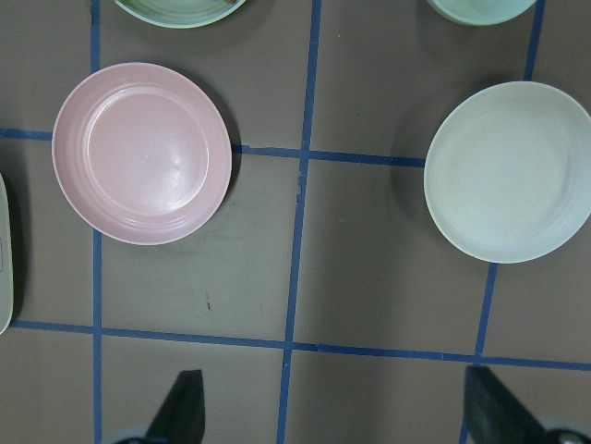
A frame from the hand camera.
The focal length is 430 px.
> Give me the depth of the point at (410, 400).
Its depth is about 55cm.
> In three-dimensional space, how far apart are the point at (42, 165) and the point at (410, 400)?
The distance is about 54cm.
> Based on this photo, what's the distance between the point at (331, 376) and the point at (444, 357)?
approx 15cm
